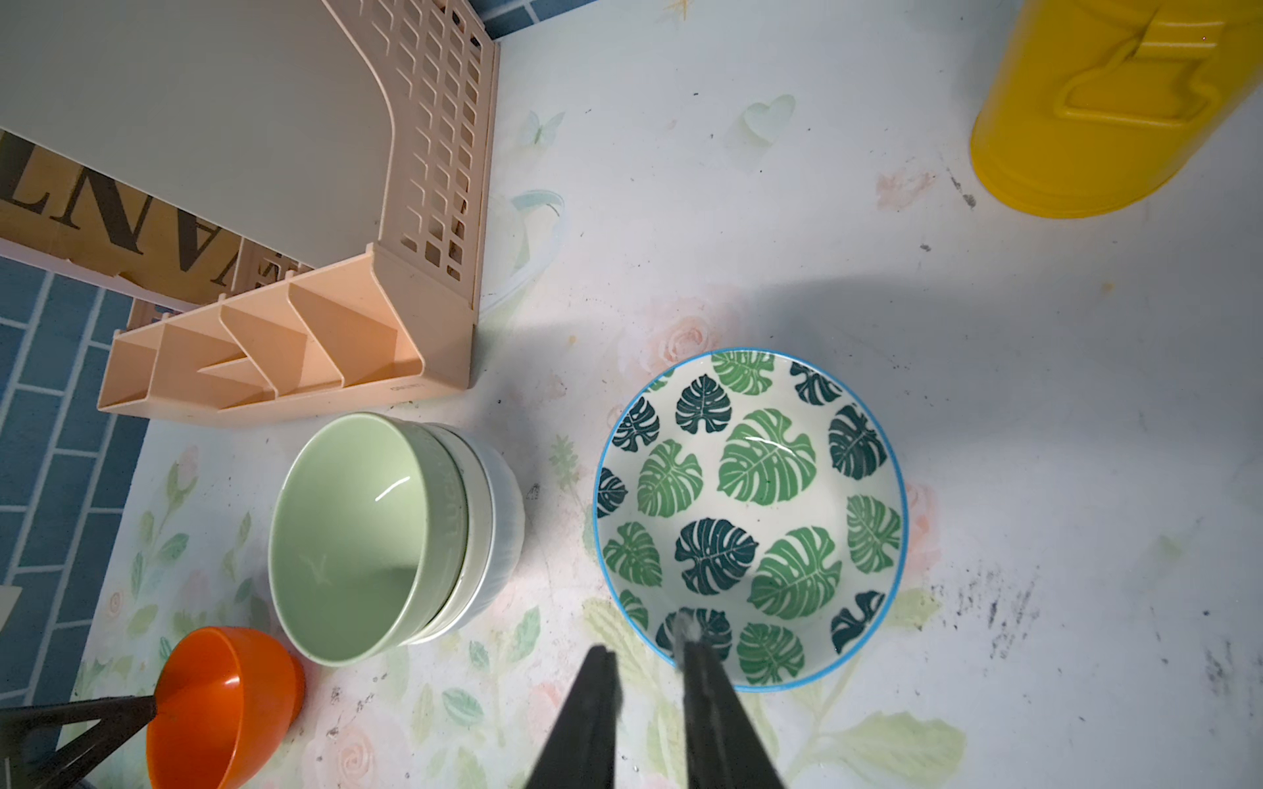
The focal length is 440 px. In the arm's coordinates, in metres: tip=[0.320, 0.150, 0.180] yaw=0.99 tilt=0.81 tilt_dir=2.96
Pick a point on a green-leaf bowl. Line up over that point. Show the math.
Green-leaf bowl: pixel (750, 511)
Where the gripper would land: (742, 595)
Error right in the image ≈ 0.005 m
Error up in the image ≈ 0.037 m
Image right, in the arm's axes = (cos(yaw), sin(yaw)) = (cos(0.99), sin(0.99)) = (0.549, 0.836)
Image up, in the arm's axes = (-sin(yaw), cos(yaw)) = (-0.836, 0.549)
Move = error right * image right + error up * image up = 0.005 * (0.549, 0.836) + 0.037 * (-0.836, 0.549) = (-0.028, 0.024) m
Goal = tip + move = (0.320, 0.150) + (-0.028, 0.024) = (0.292, 0.174) m
Distance to move = sqrt((-0.028)^2 + 0.024^2) = 0.037 m
Already lined up (within 0.02 m)? 0.037 >= 0.02, so no
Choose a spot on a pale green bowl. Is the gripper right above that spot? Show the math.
Pale green bowl: pixel (349, 532)
Where the gripper would land: (742, 595)
Error right in the image ≈ -0.226 m
Error up in the image ≈ 0.027 m
Image right, in the arm's axes = (cos(yaw), sin(yaw)) = (cos(0.99), sin(0.99)) = (0.549, 0.836)
Image up, in the arm's axes = (-sin(yaw), cos(yaw)) = (-0.836, 0.549)
Move = error right * image right + error up * image up = -0.226 * (0.549, 0.836) + 0.027 * (-0.836, 0.549) = (-0.147, -0.174) m
Goal = tip + move = (0.320, 0.150) + (-0.147, -0.174) = (0.173, -0.024) m
Distance to move = sqrt((-0.147)^2 + (-0.174)^2) = 0.228 m
Lined up (within 0.02 m)? 0.228 >= 0.02, so no
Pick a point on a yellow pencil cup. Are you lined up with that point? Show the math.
Yellow pencil cup: pixel (1108, 104)
Where the gripper would land: (742, 595)
Error right in the image ≈ 0.157 m
Error up in the image ≈ 0.178 m
Image right, in the arm's axes = (cos(yaw), sin(yaw)) = (cos(0.99), sin(0.99)) = (0.549, 0.836)
Image up, in the arm's axes = (-sin(yaw), cos(yaw)) = (-0.836, 0.549)
Move = error right * image right + error up * image up = 0.157 * (0.549, 0.836) + 0.178 * (-0.836, 0.549) = (-0.063, 0.229) m
Goal = tip + move = (0.320, 0.150) + (-0.063, 0.229) = (0.257, 0.379) m
Distance to move = sqrt((-0.063)^2 + 0.229^2) = 0.238 m
Lined up (within 0.02 m)? 0.238 >= 0.02, so no
